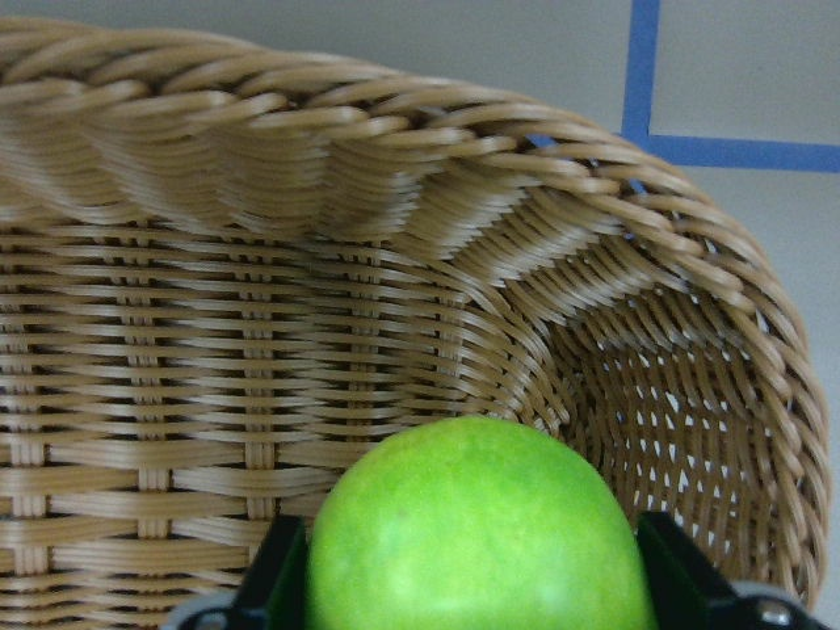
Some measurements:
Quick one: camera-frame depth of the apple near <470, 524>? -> approximately 136 mm
